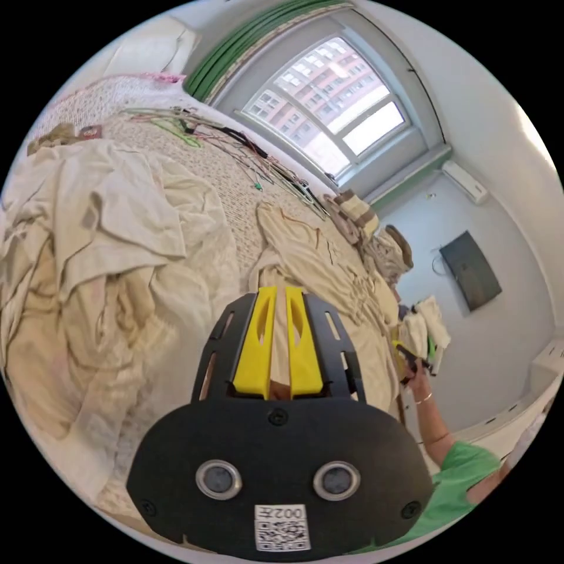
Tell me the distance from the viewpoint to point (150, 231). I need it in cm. 14.8 centimeters
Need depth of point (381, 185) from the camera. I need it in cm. 222.3 centimeters
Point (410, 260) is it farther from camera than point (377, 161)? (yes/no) no
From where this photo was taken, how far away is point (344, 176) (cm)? 230.5 centimeters
